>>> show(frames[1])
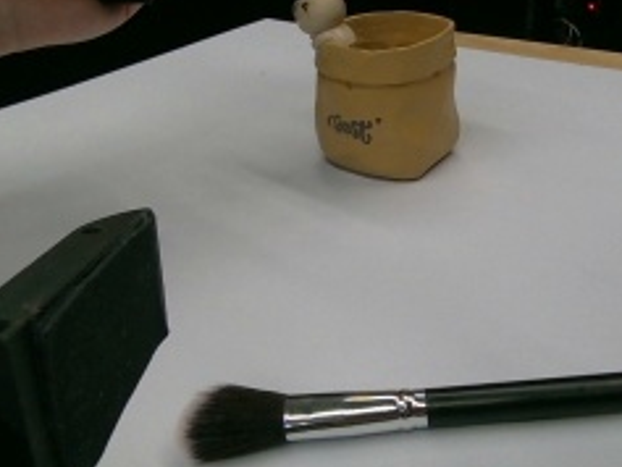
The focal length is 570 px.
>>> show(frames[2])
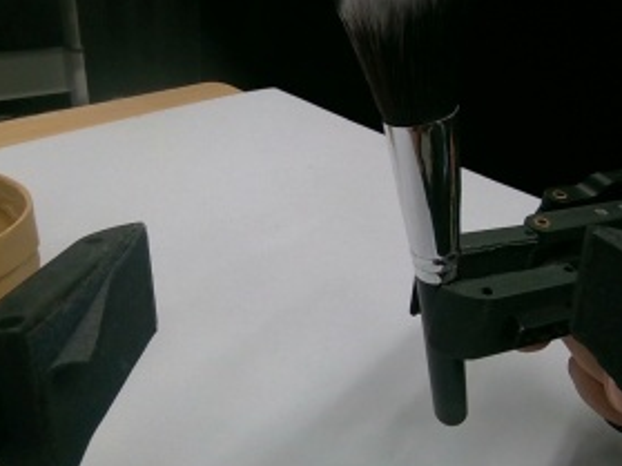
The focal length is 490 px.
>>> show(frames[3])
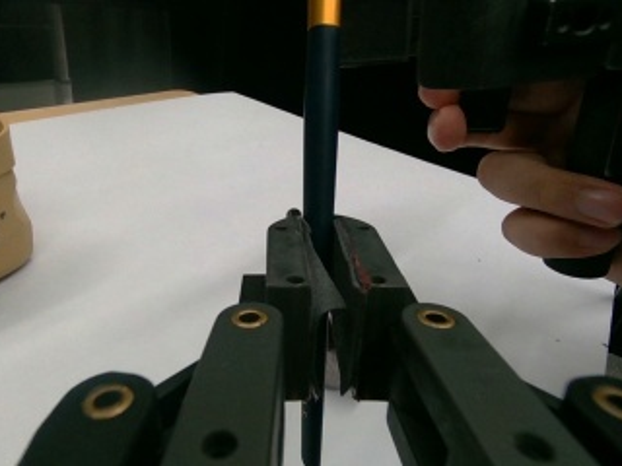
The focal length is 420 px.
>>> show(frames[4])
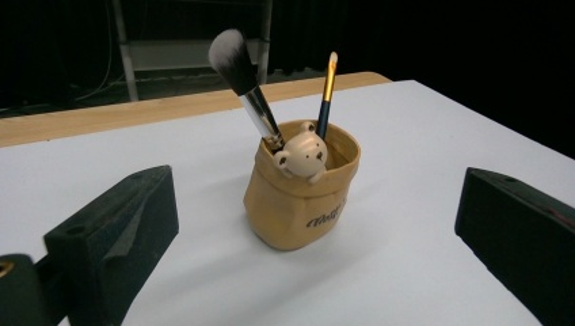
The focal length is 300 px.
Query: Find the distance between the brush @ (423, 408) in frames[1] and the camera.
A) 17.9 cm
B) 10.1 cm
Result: A)
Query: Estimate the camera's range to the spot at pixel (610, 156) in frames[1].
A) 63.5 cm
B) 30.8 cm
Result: B)
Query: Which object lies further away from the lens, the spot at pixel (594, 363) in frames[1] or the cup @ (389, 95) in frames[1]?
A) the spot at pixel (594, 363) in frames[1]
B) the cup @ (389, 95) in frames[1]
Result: B)
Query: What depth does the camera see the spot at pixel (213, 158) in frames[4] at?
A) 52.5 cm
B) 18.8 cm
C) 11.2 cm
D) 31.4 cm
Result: D)
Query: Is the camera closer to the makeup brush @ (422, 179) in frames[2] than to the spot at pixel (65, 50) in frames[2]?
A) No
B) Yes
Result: B)
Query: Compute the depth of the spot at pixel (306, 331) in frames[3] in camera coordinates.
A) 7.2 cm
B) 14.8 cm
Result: A)
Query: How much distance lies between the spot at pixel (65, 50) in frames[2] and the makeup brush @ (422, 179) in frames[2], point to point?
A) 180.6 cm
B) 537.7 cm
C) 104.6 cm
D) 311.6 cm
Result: A)
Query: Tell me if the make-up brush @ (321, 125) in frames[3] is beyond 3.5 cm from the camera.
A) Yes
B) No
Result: A)
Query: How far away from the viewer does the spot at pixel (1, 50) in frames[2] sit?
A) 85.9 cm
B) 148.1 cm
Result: B)
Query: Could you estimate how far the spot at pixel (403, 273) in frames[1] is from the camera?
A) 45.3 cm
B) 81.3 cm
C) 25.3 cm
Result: C)
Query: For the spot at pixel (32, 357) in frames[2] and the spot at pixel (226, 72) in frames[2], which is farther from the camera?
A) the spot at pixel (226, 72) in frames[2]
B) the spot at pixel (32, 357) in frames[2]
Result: A)
